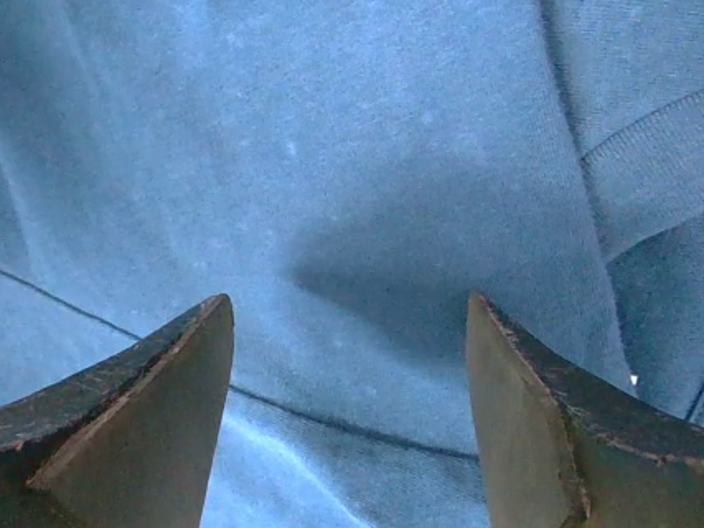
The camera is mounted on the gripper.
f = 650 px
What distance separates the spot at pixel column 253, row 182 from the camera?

0.161 m

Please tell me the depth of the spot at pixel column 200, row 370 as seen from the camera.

0.123 m

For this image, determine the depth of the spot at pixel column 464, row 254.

0.148 m

